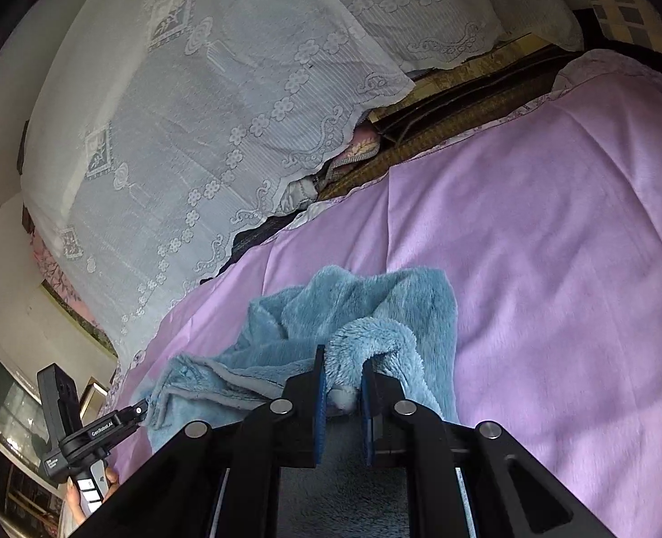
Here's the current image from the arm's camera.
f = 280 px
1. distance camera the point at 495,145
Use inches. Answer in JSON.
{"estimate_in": 10}
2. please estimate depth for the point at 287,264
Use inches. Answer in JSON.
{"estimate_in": 16}
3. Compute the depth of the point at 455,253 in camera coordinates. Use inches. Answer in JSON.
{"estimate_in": 9}
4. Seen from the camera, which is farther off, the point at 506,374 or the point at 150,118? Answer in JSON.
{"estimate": "point at 150,118"}
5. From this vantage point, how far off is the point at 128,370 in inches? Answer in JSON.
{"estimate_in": 32}
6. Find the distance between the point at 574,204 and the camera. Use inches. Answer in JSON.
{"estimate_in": 6}
